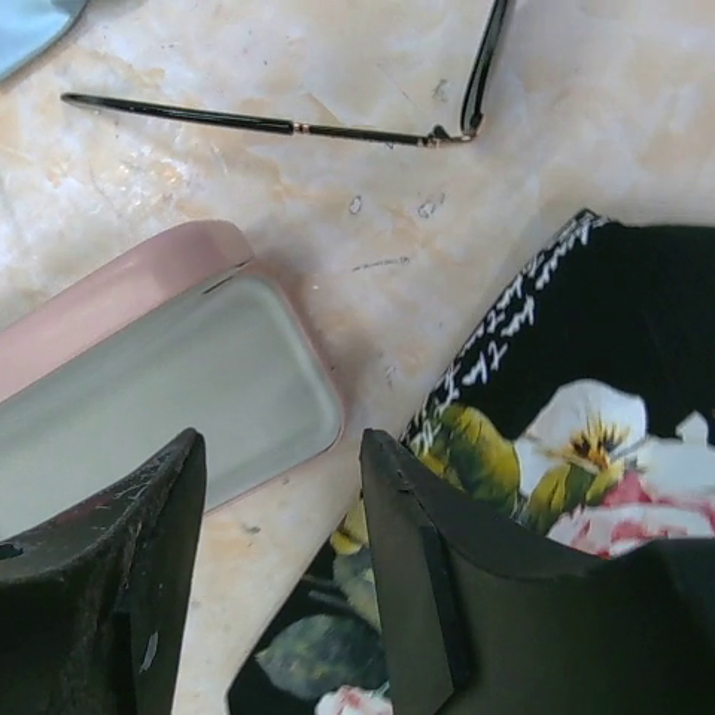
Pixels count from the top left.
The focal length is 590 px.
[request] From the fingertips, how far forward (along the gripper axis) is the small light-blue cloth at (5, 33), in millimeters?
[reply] 147 millimeters
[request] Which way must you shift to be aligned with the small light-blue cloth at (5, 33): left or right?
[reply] Left
